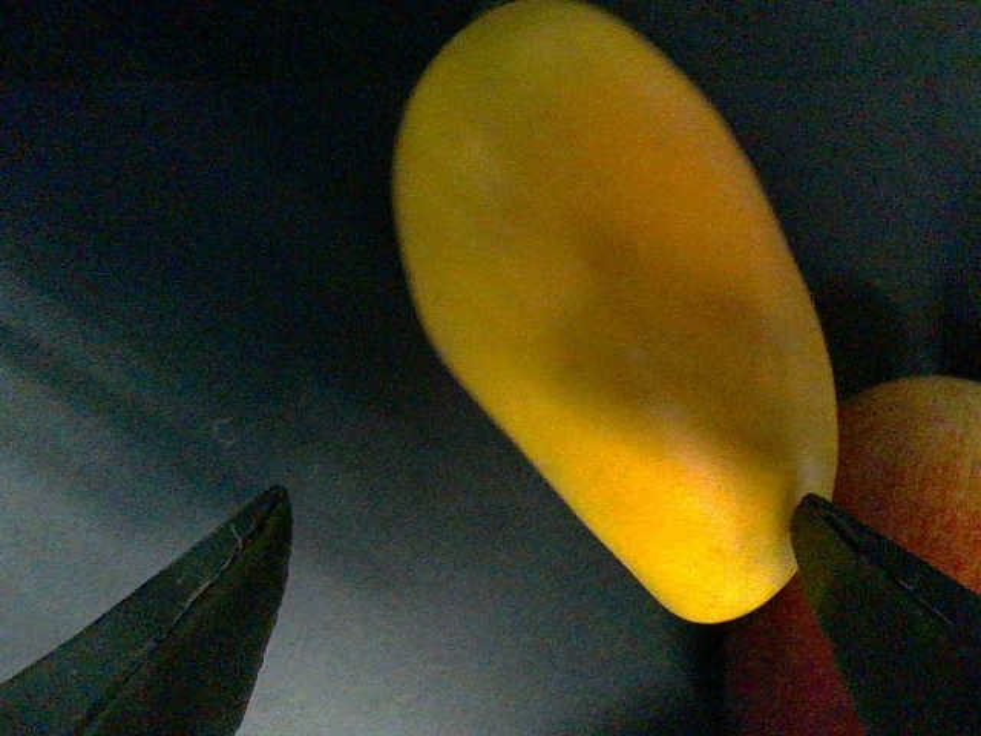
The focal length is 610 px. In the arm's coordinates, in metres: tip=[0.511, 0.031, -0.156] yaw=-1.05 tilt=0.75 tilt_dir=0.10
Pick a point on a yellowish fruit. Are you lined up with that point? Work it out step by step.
Yellowish fruit: at (610, 292)
Going straight down, the gripper lands at: (460, 498)
Gap right in the picture ≈ 0.003 m
Gap up in the picture ≈ 0.033 m
Picture right, in the arm's axes = (cos(yaw), sin(yaw)) = (cos(-1.05), sin(-1.05)) = (0.498, -0.867)
Picture up, in the arm's axes = (-sin(yaw), cos(yaw)) = (0.867, 0.498)
Move = gap right · picture right + gap up · picture up = 0.003 · (0.498, -0.867) + 0.033 · (0.867, 0.498) = (0.030, 0.014) m
Goal = tip + move = (0.511, 0.031) + (0.030, 0.014) = (0.541, 0.045) m
Length of the move = √(0.030² + 0.014²) = 0.033 m
Lined up (within 0.02 m)? 0.033 ≥ 0.02, so no
